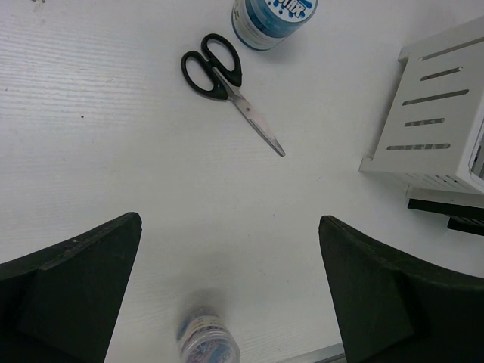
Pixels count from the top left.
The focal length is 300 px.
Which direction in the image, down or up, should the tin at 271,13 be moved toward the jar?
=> down
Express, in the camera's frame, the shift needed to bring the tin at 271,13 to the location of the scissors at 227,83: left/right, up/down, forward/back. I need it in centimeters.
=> 4.2 cm left; 4.6 cm down; 5.4 cm forward
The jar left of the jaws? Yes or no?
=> yes
